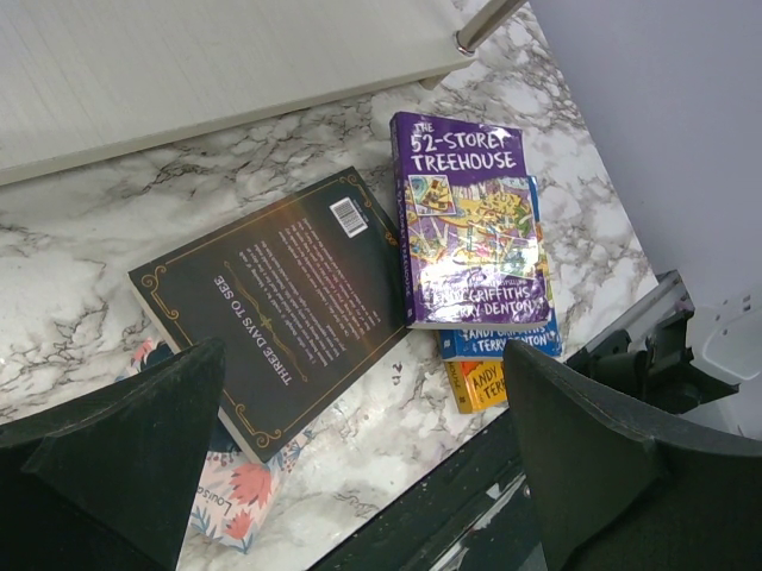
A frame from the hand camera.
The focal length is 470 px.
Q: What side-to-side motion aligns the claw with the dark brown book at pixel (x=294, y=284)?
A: Left: 60 mm.
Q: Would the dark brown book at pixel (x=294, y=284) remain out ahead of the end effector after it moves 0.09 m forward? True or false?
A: True.
